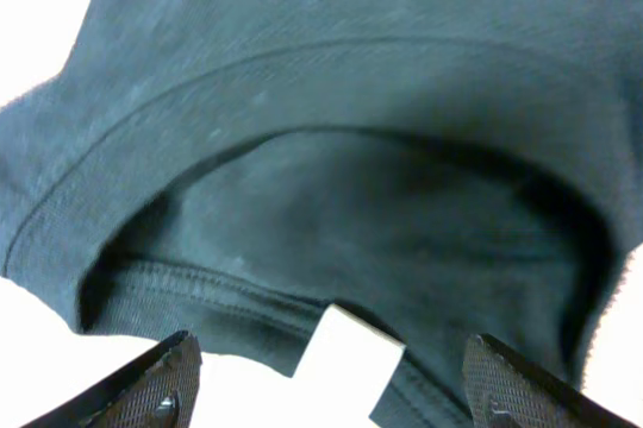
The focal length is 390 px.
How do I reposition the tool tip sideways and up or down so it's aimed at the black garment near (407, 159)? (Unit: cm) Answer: Right by 3.1 centimeters, then up by 2.5 centimeters
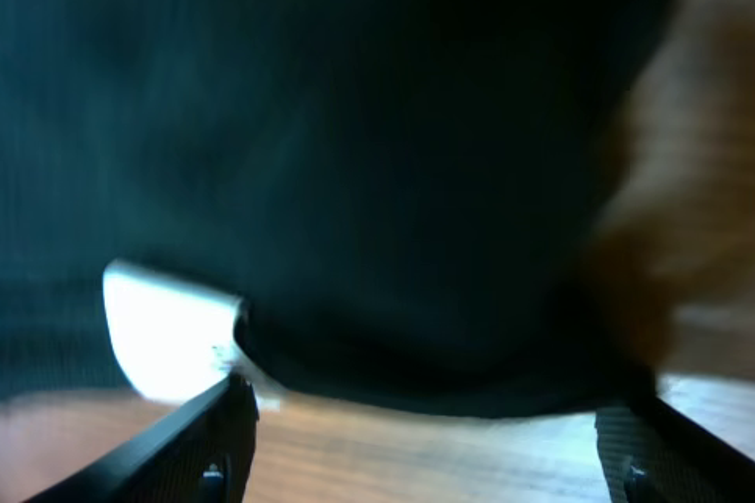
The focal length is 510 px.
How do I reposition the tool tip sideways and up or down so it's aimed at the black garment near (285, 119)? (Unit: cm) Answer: Left by 3.0 centimeters, then up by 4.6 centimeters
